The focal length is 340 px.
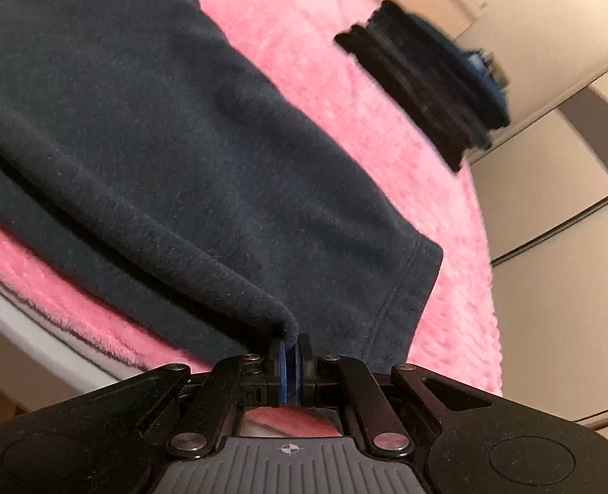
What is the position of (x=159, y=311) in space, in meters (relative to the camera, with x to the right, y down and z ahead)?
(-0.069, 0.031, 0.153)

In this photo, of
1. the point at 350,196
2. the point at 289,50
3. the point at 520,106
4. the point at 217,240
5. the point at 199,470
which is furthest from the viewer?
the point at 520,106

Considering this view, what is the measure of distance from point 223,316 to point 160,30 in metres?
0.245

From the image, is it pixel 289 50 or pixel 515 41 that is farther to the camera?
pixel 515 41

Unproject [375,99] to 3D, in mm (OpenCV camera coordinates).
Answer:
(128, -258, 554)

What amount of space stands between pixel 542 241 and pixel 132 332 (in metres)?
1.659

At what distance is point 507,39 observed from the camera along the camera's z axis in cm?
134.6

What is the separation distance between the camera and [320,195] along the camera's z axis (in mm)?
257

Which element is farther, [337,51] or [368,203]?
[337,51]

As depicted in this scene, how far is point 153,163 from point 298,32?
46.6 cm

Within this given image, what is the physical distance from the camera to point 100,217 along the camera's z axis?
5.45 inches

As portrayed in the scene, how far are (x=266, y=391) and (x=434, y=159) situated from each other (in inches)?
23.95

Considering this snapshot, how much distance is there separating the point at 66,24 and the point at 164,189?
178 millimetres

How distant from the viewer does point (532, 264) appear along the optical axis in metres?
1.313

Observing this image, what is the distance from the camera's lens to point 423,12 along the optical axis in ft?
4.538

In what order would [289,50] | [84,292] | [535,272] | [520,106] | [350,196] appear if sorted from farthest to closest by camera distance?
[520,106]
[535,272]
[289,50]
[350,196]
[84,292]

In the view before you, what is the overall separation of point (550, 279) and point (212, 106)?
147.8 centimetres

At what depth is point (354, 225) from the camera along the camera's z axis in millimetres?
262

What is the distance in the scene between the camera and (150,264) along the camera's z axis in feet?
0.485

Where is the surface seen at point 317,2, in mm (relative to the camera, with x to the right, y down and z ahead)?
(43, -605, 692)

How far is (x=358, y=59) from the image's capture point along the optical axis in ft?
1.832

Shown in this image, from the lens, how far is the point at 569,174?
128.0cm

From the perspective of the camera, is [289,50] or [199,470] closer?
[199,470]
